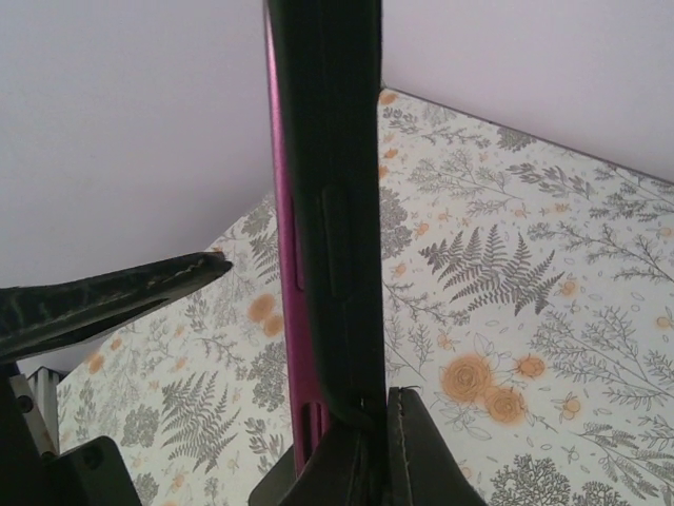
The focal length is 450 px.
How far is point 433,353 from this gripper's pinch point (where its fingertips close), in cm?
34.2

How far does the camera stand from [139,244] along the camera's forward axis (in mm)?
750

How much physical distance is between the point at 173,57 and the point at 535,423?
25.07 inches

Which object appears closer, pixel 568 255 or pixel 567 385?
pixel 567 385

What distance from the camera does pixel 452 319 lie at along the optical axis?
431 millimetres

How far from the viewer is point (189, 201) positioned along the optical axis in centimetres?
75.6

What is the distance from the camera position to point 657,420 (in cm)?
29.7

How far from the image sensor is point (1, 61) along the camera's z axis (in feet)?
1.868

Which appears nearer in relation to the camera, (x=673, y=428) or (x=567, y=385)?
(x=673, y=428)

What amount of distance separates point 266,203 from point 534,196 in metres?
0.412

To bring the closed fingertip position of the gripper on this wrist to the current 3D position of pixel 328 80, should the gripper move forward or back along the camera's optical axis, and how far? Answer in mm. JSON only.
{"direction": "back", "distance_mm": 36}

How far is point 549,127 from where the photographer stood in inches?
19.64

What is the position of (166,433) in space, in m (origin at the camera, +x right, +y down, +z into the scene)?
(-0.196, 0.210, 0.537)

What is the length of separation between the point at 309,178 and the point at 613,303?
15.11 inches

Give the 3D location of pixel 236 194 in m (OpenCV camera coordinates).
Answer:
(-0.170, -0.100, 0.788)

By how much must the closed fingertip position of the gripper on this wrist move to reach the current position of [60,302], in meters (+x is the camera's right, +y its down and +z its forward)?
(-0.072, -0.024, 0.012)

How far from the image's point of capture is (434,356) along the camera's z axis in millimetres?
418

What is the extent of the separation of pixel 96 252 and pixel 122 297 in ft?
2.281

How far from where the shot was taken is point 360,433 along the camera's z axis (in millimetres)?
73

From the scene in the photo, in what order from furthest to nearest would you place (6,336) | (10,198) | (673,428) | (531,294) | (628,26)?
(10,198), (531,294), (628,26), (673,428), (6,336)

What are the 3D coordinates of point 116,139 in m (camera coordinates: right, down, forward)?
(-0.311, -0.160, 0.665)

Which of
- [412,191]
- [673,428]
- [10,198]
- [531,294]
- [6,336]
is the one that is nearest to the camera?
[6,336]

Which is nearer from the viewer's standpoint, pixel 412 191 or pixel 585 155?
pixel 585 155

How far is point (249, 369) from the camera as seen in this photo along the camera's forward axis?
532 mm

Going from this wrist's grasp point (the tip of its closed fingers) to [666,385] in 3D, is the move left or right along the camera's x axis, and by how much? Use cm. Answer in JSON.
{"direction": "right", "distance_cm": 22.9}

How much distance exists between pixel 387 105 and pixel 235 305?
0.389m
